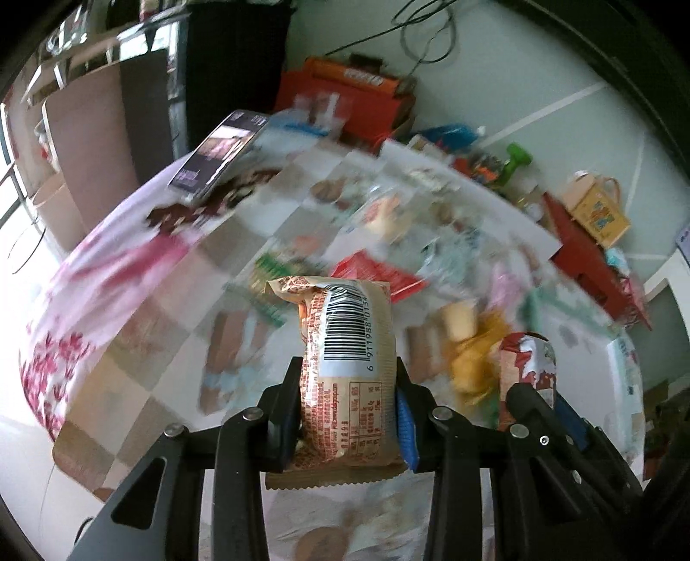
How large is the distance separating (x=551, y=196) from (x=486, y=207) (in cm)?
37.5

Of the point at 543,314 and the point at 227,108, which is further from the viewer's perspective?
the point at 227,108

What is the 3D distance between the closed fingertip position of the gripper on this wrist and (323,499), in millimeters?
120

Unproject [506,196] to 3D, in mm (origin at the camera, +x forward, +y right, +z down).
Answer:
(537, 405, -251)

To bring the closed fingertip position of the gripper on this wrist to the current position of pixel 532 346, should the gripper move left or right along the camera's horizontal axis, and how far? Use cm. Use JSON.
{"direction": "right", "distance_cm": 11.1}

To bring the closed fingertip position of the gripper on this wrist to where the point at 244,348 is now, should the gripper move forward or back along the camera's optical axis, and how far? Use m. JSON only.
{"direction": "forward", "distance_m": 0.079}

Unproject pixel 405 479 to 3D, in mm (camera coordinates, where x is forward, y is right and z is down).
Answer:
(176, 50, 148)

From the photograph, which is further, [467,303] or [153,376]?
[467,303]

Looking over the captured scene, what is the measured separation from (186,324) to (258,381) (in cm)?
8.1

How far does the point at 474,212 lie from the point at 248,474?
45.8 centimetres

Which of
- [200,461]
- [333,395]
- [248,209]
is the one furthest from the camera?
[248,209]

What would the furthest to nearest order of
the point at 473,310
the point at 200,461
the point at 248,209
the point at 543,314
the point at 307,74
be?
the point at 307,74 > the point at 543,314 > the point at 248,209 > the point at 473,310 > the point at 200,461

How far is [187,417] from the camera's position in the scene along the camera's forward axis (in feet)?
0.542

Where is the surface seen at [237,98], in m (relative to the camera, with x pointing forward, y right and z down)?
(0.416, -0.228, -0.424)

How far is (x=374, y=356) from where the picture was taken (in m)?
0.095

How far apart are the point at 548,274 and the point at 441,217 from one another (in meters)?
0.234

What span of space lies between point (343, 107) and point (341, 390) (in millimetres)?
607

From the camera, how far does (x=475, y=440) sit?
0.063 m

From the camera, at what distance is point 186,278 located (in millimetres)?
213

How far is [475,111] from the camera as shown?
51.8cm

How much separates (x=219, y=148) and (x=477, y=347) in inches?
15.41

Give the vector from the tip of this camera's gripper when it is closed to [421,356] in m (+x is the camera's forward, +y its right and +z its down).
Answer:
(0.110, 0.074, 0.021)

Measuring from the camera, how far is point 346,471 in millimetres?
87

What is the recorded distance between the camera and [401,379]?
0.097 metres

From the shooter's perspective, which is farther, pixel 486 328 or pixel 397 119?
pixel 397 119

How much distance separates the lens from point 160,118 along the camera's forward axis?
48.1cm

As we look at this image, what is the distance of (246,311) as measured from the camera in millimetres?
227
